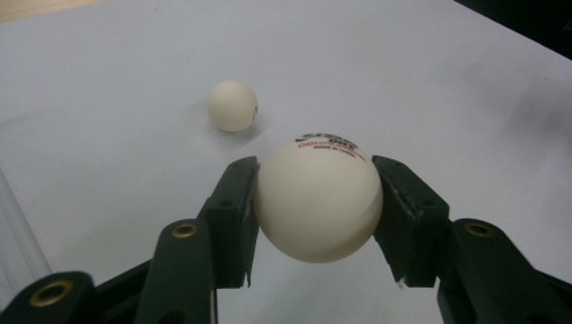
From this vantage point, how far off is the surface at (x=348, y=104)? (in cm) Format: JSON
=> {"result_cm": 28.4}
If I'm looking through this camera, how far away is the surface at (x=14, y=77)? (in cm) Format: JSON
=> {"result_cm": 23.9}
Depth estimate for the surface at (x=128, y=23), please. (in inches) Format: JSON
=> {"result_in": 11.9}
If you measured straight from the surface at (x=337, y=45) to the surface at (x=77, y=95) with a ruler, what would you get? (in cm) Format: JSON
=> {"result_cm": 26.5}
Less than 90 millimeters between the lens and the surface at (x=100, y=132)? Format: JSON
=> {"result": false}
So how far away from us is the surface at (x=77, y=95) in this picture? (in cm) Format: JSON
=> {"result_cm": 23.9}
